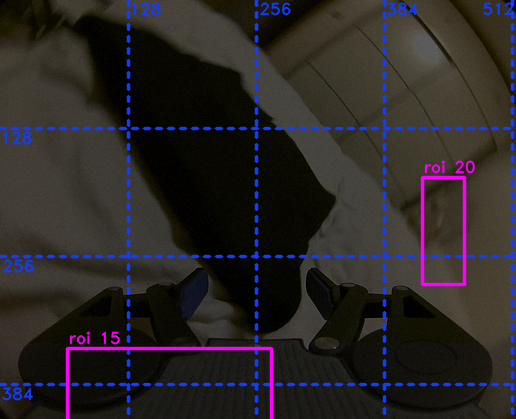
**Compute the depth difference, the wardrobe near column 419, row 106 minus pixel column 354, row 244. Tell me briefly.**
Roughly 121.8 centimeters farther from the camera.

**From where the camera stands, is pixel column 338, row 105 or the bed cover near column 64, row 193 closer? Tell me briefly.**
the bed cover near column 64, row 193

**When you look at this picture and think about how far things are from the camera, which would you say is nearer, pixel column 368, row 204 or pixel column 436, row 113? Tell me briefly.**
Going with pixel column 368, row 204.

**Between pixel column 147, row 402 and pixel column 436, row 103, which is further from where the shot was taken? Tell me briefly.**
Pixel column 436, row 103 is the farther one.

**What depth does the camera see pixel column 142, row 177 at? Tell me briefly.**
The camera is 15.8 centimeters from pixel column 142, row 177.

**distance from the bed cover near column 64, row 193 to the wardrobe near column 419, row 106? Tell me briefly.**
approx 250.2 centimeters

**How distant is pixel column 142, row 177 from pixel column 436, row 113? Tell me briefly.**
Best guess: 250.9 centimeters.

